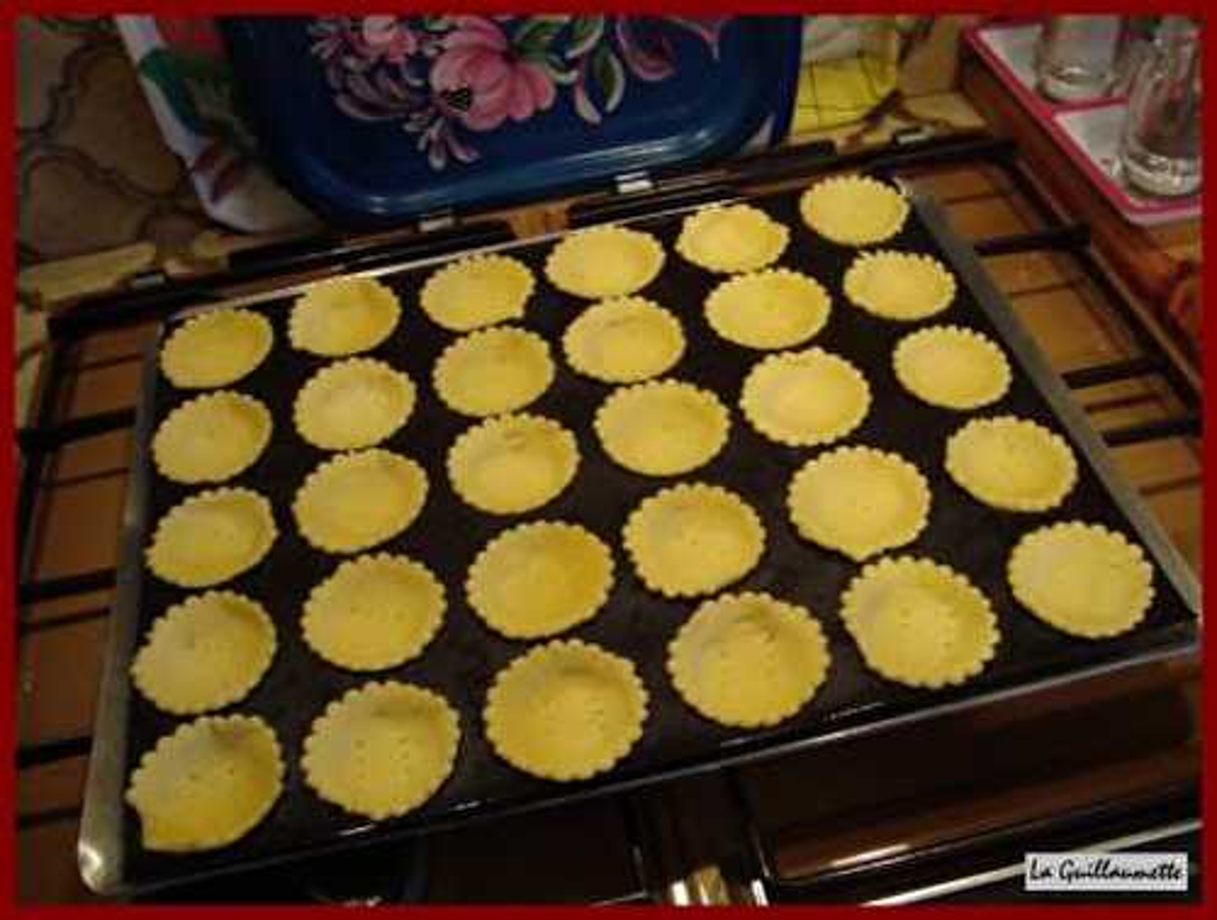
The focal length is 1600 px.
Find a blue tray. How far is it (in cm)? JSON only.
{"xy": [500, 103], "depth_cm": 74.0}
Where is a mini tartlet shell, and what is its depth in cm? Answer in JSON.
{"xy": [565, 711], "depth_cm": 57.6}
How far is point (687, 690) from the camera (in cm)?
57.1
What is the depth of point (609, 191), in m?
0.748
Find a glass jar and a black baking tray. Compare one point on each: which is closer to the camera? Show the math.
Glass jar: at (1164, 113), depth ≈ 71.1 cm
Black baking tray: at (607, 514), depth ≈ 62.2 cm
Compare the depths: 62.2 < 71.1
Closer: black baking tray
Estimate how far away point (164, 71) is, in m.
0.711
